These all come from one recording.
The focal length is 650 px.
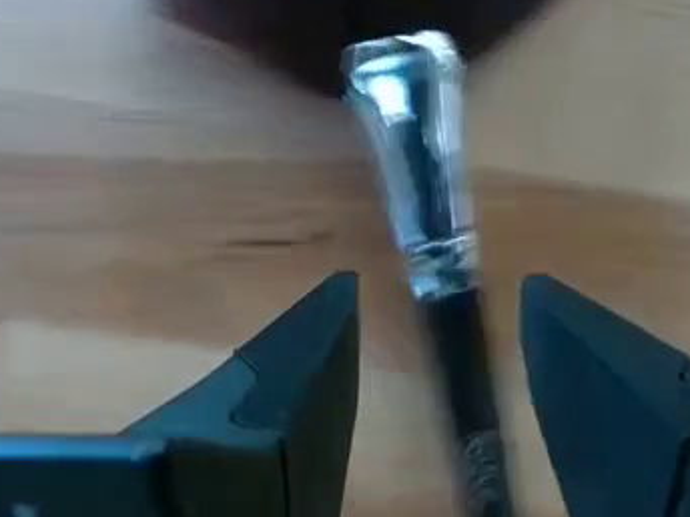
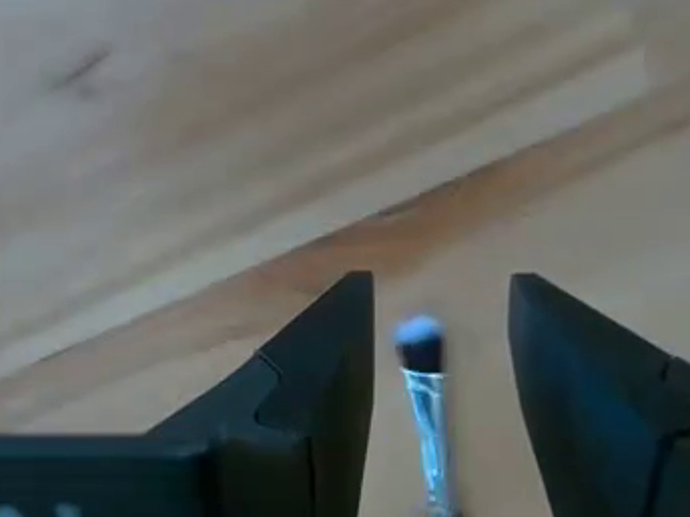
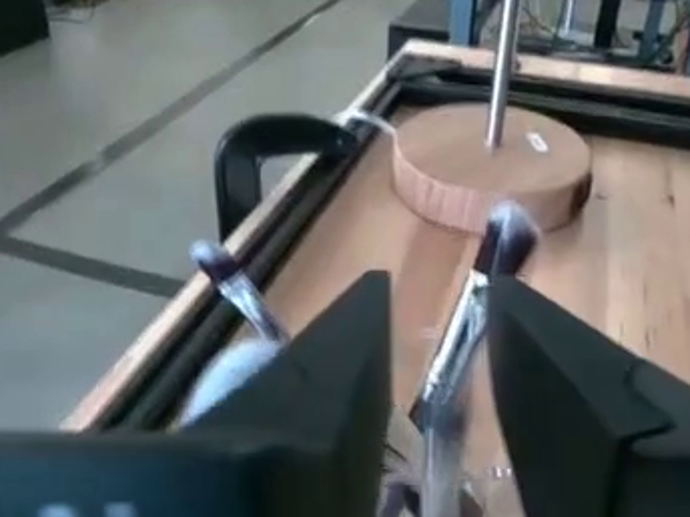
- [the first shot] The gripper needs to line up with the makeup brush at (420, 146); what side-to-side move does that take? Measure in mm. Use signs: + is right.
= -6
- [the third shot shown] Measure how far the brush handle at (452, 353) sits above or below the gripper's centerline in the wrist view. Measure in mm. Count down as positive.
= 71
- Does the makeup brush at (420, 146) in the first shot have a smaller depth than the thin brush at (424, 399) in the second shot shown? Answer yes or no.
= yes
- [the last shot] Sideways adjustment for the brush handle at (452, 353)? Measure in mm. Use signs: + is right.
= 10
